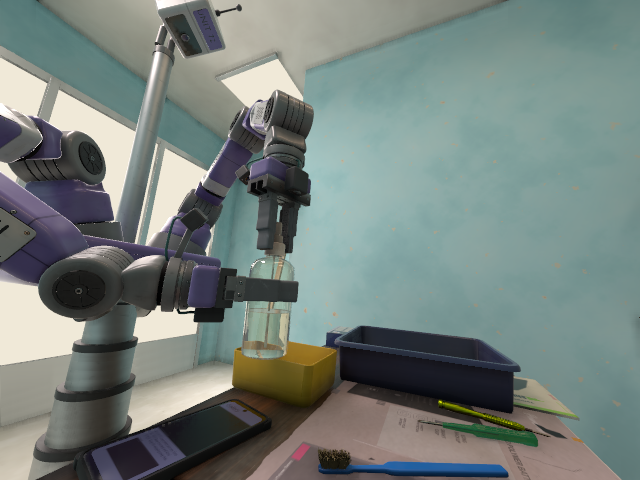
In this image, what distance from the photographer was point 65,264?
0.24 meters

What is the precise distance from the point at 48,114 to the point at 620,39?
3.35m

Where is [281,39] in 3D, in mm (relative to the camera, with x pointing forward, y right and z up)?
(1800, -283, 1474)

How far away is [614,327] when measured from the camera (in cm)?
102.3

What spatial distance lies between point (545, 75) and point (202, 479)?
6.658ft

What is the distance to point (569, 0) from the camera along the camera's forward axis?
1338mm

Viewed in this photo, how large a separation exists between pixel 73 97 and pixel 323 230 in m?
2.08

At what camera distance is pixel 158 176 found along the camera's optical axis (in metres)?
2.31

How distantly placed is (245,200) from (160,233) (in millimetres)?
2646

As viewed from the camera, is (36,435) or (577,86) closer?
(577,86)

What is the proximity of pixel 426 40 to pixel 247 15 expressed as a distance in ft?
3.99

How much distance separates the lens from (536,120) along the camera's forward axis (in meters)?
1.29

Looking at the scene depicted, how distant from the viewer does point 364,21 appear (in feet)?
5.39

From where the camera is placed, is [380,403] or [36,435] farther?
[36,435]

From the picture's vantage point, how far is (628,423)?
95.6 cm

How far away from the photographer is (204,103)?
8.219 feet

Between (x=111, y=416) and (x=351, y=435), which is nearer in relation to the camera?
(x=351, y=435)

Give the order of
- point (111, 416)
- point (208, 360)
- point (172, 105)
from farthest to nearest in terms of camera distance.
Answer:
point (208, 360) > point (172, 105) > point (111, 416)

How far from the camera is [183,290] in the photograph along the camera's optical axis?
294 mm

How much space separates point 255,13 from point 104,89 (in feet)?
4.56

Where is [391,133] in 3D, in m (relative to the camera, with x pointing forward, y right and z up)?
(1.609, 0.470, 0.700)

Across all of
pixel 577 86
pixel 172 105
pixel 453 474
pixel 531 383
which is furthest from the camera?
pixel 172 105

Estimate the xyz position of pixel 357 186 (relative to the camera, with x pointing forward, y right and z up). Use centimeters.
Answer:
(163.3, 25.0, 35.7)
